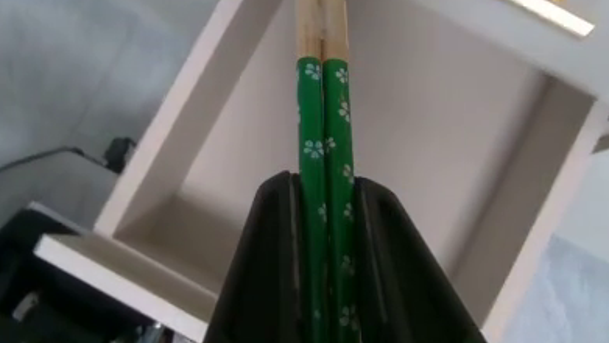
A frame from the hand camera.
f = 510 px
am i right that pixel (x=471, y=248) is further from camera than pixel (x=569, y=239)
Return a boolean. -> False
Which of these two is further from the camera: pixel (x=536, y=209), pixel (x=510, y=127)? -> Pixel (x=510, y=127).
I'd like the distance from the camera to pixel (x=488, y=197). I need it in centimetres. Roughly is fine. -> 56 cm.
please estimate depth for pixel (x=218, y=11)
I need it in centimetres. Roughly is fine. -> 42 cm.
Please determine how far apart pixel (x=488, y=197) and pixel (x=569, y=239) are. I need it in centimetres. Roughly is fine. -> 42 cm.
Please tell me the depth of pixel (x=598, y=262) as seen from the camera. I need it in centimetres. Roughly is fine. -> 90 cm.
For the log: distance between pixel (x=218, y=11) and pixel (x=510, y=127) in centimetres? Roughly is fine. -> 34 cm.
